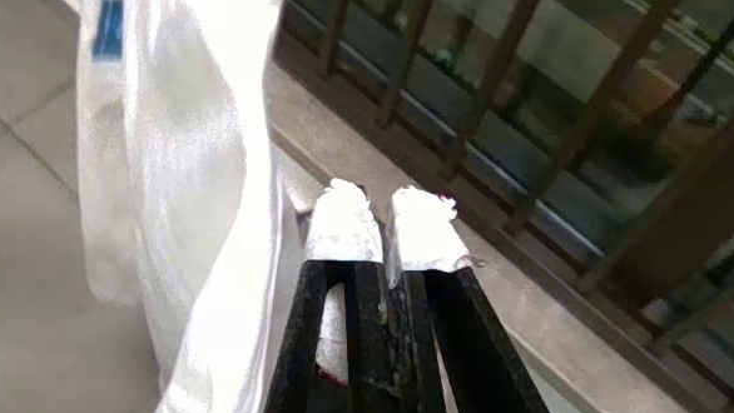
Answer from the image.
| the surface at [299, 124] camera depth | 1.205 m |
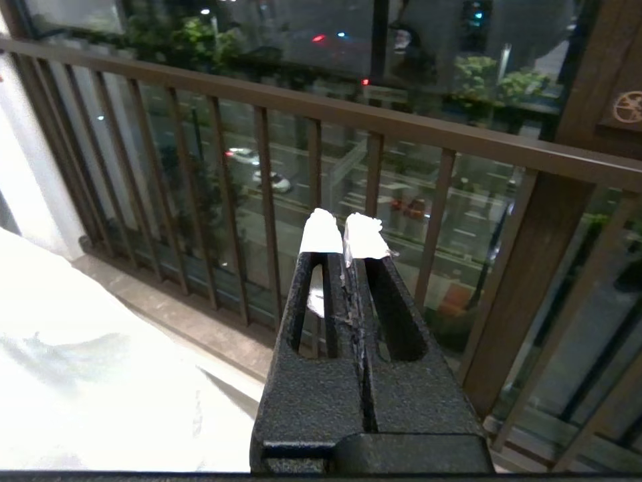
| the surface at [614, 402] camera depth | 0.776 m |
